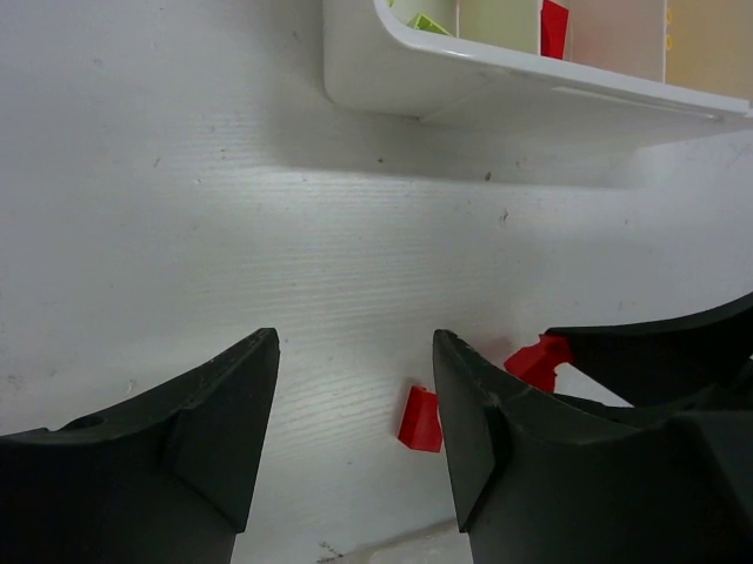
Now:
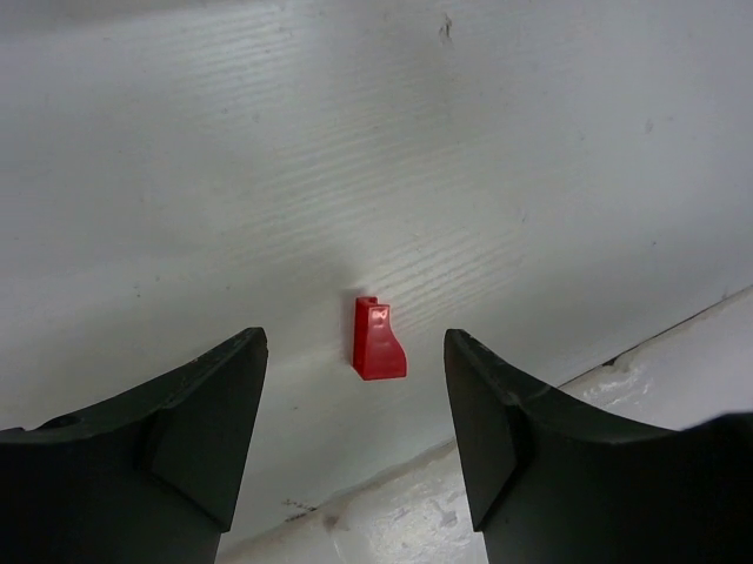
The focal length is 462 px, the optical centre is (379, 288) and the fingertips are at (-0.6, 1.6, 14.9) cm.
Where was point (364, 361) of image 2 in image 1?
[410, 434]
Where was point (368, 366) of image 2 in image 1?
[415, 438]
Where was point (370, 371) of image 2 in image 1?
[415, 443]
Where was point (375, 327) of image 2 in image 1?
[425, 410]
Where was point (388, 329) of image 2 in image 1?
[434, 413]
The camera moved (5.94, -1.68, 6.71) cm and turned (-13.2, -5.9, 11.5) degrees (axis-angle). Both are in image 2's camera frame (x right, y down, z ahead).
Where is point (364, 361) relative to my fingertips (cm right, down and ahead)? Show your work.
In image 1: (410, 434)
Lens distortion: small
With the camera's turn undone = (410, 434) rotated by (13.2, 5.9, -11.5) degrees = (473, 311)
Parallax in x = 473 - 364 = 109 px
Pixels from centre = 473 - 379 = 94 px
Depth = (focal length · move right - pixels from centre · move ahead) / parallax = (462 · 5.94 - 94 · 6.71) / 109 = (2744.28 - 630.74) / 109 = 2113.54 / 109 = 19.4 cm
Right of the camera = (x - centre x) · depth / focal length = (364 - 379) · 19.4 / 462 = -0.6 cm
Down from the camera = (y - centre y) · depth / focal length = (361 - 288) · 19.4 / 462 = 3.1 cm
From the fingertips = (right, down, depth) - fingertips = (-0.6, 3.1, 19.4) - (-0.6, 1.6, 14.9) = (0.0, 1.5, 4.5) cm
If I closed now, would that point be between the fingertips? no
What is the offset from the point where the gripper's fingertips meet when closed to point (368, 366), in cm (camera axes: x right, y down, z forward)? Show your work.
In image 1: (415, 438)
Lens distortion: small
With the camera's turn undone = (415, 438) rotated by (13.2, 5.9, -11.5) degrees = (479, 314)
Parallax in x = 479 - 368 = 111 px
Pixels from centre = 479 - 379 = 100 px
Depth = (focal length · move right - pixels from centre · move ahead) / parallax = (462 · 5.94 - 100 · 6.71) / 111 = (2744.28 - 671) / 111 = 2073.28 / 111 = 18.7 cm
Right of the camera = (x - centre x) · depth / focal length = (368 - 379) · 18.7 / 462 = -0.4 cm
Down from the camera = (y - centre y) · depth / focal length = (366 - 288) · 18.7 / 462 = 3.2 cm
From the fingertips = (right, down, depth) - fingertips = (-0.4, 3.2, 18.7) - (-0.6, 1.6, 14.9) = (0.2, 1.6, 3.8) cm
If I closed now, would that point be between the fingertips? no
